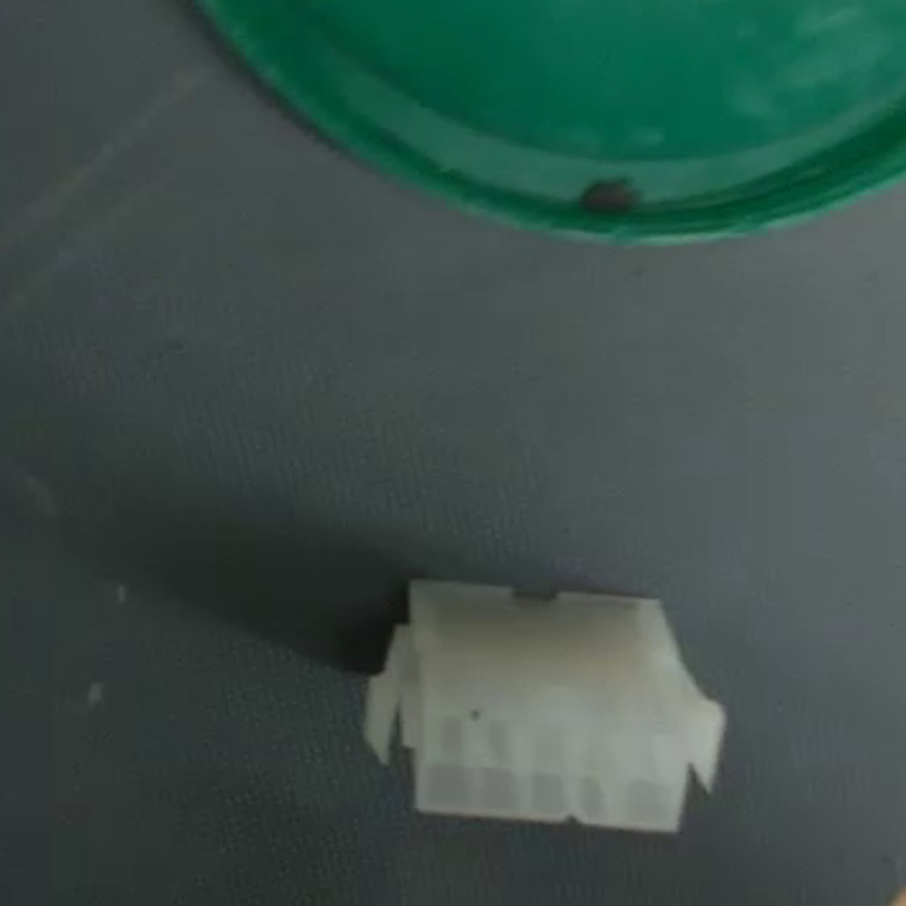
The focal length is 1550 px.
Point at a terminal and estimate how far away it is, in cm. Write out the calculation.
Position in the image: (541, 710)
Edge pixels: (366, 692), (726, 721)
Size in the image = √((726 − 366)² + (721 − 692)²) = 361 px
True size ≈ 3.1 cm
Depth = focal length × true size / size in the image = 1550 × 3.1 / 361 = 13.3 cm
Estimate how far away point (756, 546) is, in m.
0.15
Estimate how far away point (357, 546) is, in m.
0.14
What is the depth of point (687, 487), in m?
0.14
